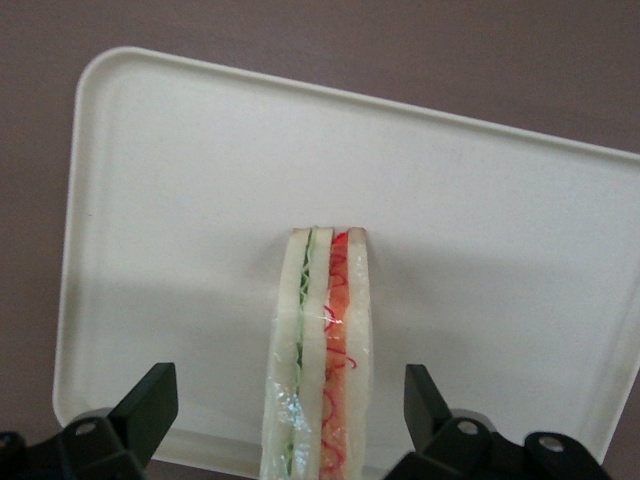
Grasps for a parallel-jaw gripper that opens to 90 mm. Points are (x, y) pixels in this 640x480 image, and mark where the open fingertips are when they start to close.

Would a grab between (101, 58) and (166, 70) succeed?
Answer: No

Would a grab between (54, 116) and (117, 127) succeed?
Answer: Yes

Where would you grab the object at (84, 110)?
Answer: [[57, 103], [106, 143]]

